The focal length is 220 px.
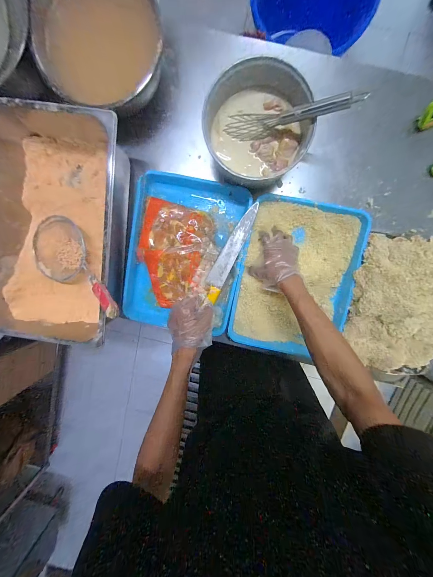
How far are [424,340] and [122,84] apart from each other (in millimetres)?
972

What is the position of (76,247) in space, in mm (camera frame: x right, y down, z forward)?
(-419, -122, 648)

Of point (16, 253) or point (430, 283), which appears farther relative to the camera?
point (16, 253)

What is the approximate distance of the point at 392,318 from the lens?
52.9 cm

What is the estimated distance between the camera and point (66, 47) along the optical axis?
44.1cm

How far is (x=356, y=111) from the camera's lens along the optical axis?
71.0 cm

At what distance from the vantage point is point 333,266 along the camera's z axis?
596 millimetres

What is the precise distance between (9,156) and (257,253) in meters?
0.65

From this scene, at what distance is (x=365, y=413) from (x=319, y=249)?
1.307ft

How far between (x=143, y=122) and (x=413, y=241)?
0.76m

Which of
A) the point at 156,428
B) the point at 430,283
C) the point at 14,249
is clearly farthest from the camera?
the point at 14,249

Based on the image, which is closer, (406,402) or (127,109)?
(127,109)

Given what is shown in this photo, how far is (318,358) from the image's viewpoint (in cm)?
42.2

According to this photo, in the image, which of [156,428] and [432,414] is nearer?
[156,428]

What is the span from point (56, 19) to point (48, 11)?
12 millimetres

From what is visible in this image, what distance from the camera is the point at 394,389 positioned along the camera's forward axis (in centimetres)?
139.3

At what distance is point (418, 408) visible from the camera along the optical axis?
4.165 ft

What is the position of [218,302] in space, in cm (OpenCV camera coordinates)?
(0.6, 3.9, 61.2)

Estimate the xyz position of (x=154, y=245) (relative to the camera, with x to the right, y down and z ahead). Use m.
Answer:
(-0.166, -0.115, 0.580)

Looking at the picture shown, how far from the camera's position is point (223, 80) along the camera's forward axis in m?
0.45

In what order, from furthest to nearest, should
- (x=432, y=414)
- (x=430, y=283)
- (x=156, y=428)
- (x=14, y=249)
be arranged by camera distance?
(x=432, y=414) → (x=14, y=249) → (x=430, y=283) → (x=156, y=428)

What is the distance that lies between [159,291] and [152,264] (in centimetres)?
8.1

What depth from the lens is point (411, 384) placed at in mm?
1318
